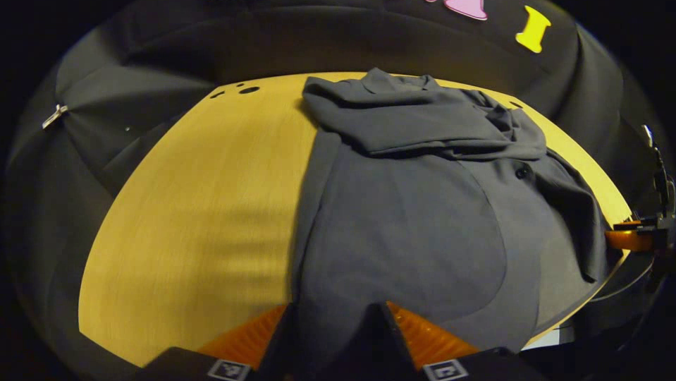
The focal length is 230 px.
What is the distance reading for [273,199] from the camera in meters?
0.21

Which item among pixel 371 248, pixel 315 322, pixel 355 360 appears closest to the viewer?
pixel 355 360

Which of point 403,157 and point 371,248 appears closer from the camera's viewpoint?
point 371,248

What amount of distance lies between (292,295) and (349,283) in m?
0.04

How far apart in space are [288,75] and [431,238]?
627 mm

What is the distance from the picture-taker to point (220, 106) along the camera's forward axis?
1.426 ft

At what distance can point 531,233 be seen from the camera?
16.8 cm

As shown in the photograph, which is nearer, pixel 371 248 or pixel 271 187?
pixel 371 248

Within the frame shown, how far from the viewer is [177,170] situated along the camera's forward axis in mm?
256

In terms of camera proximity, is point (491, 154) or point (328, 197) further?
point (491, 154)

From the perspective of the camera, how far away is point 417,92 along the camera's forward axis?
27.4 cm

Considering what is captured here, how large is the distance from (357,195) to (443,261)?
101 mm

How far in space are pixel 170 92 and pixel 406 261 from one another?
0.74 m

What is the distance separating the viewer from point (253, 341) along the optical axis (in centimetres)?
7.6

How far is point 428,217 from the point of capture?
0.19m

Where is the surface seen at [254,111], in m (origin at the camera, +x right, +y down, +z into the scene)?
(-0.157, -0.177, 0.389)

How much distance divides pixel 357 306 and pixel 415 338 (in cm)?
5.6

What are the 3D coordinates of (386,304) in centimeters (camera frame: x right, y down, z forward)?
(3.1, 8.1, 12.3)

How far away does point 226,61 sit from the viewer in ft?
1.61

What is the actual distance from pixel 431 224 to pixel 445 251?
3.1cm

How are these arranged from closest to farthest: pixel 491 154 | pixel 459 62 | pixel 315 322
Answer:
pixel 315 322 → pixel 491 154 → pixel 459 62

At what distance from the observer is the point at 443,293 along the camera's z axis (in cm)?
13.6

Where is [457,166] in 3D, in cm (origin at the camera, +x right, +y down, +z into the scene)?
(13.6, -3.5, 23.4)
